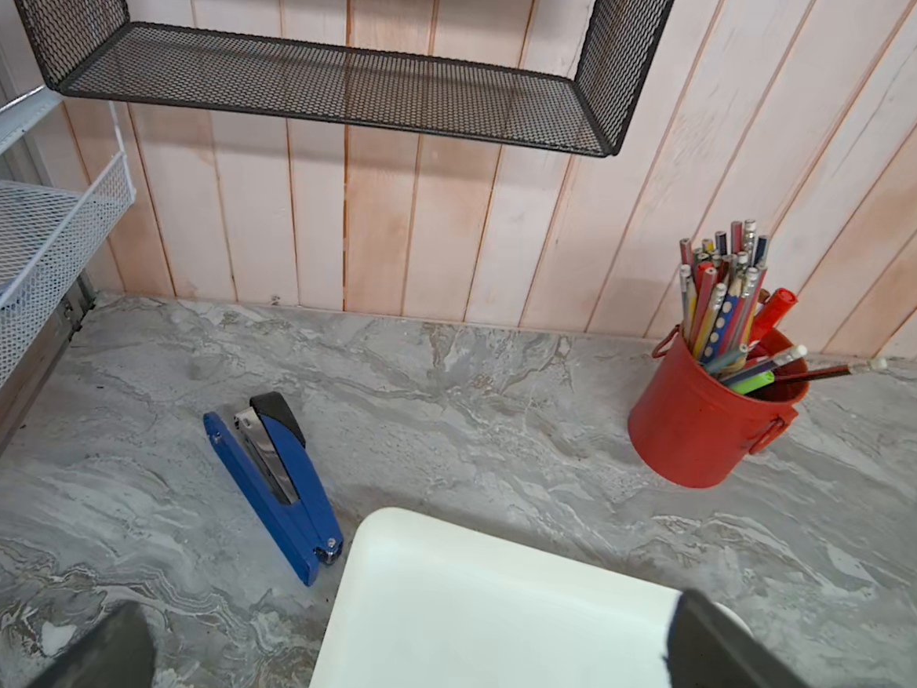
Operator: Nudging the blue stapler sideways with fingers on its left side in the camera's view: away from the gripper or toward the gripper? Return JSON.
Robot: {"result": "toward the gripper"}
Operator: Suppose the planner flips the frame vertically. Which side, left or right, holds the blue stapler? Return JSON.
Robot: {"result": "left"}
